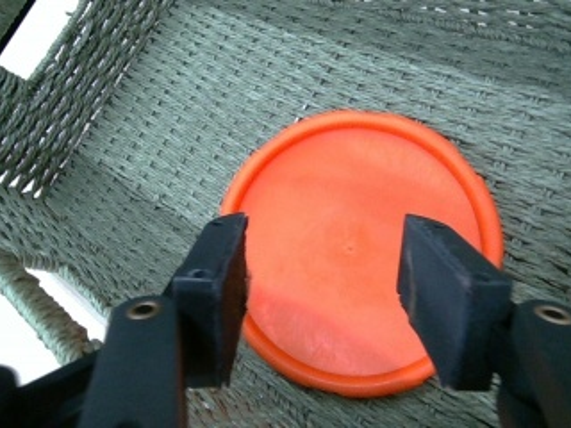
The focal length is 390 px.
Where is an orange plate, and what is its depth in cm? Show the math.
Location: (355, 168)
Endpoints: (277, 368), (425, 126)
Span in pixels = sqrt((425 - 277)**2 + (368 - 126)**2) = 284 px
True span ~ 15.4 cm
Depth = focal length * true span / span in pixels = 390 * 15.4 / 284 = 21.1 cm
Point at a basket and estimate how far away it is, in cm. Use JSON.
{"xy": [74, 163], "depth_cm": 34.9}
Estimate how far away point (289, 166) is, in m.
0.239
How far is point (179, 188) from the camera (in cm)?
29.6
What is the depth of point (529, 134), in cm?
21.3
